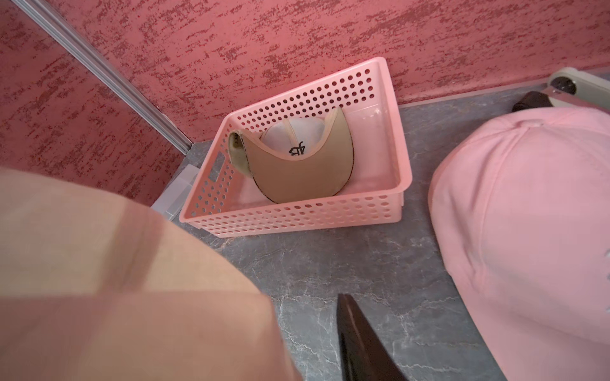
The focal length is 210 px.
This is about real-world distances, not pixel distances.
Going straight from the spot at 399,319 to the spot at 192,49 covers 55.8 centimeters.
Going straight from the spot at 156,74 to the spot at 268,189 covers 44.4 centimeters.
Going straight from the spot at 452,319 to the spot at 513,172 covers 13.9 centimeters.
